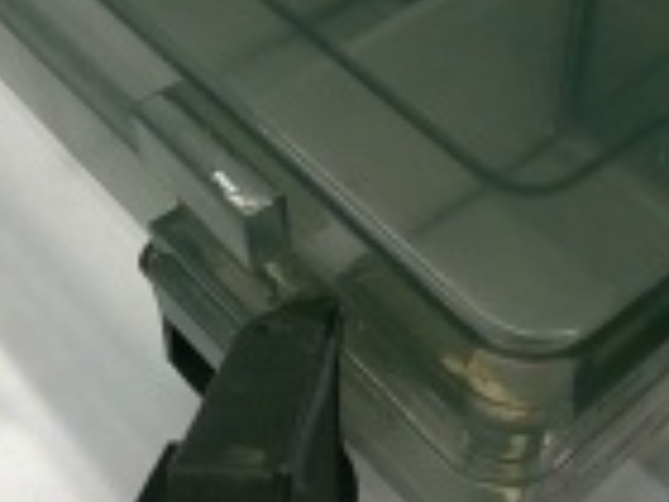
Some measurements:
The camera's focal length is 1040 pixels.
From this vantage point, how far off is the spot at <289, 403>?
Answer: approx. 7.7 cm
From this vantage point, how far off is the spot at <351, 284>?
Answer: approx. 9.2 cm
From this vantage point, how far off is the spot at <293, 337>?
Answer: approx. 8.9 cm
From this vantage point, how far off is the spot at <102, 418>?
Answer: approx. 14.2 cm
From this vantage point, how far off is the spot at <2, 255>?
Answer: approx. 16.1 cm
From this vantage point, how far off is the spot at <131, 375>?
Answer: approx. 14.6 cm
